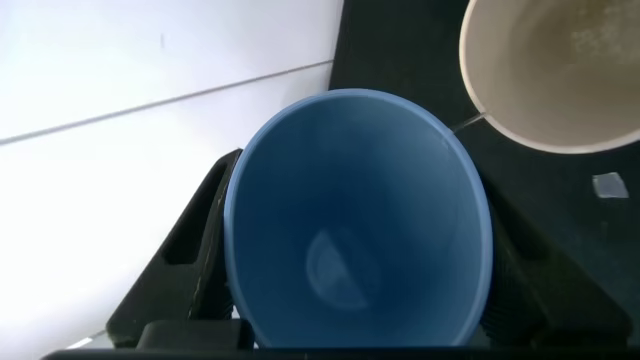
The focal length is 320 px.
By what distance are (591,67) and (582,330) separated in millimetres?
174

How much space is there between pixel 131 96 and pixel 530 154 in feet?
1.228

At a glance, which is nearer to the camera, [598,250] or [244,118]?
[598,250]

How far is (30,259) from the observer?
409 millimetres

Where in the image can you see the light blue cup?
[357, 216]

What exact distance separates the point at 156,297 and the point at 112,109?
34.5 cm

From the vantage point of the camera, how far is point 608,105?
14.6 cm

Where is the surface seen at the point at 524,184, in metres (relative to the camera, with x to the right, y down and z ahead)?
(0.155, 0.004, 0.236)

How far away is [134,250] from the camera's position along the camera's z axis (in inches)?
19.18

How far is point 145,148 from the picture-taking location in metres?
0.389

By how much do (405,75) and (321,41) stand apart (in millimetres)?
148

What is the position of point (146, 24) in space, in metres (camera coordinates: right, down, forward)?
(-0.162, -0.149, 0.310)

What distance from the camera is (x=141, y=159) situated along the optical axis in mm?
395

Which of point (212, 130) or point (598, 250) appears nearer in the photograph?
point (598, 250)

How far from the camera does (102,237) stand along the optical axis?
0.442 m

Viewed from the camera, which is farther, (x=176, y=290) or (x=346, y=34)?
(x=346, y=34)

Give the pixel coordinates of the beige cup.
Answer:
(554, 69)

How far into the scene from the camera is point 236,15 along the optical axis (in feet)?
1.119

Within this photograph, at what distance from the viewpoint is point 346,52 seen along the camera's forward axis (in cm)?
35.6
